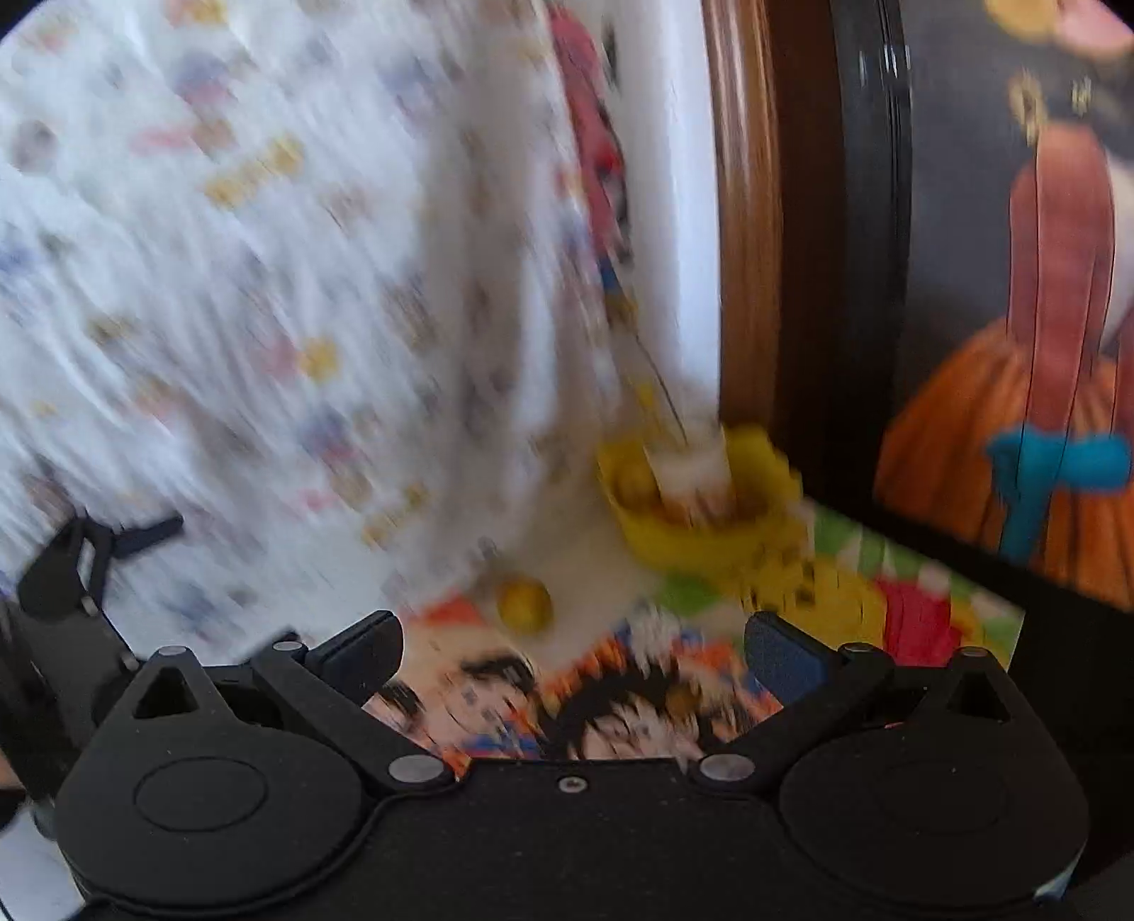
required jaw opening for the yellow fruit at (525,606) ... 2 inches
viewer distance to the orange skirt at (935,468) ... 26 inches
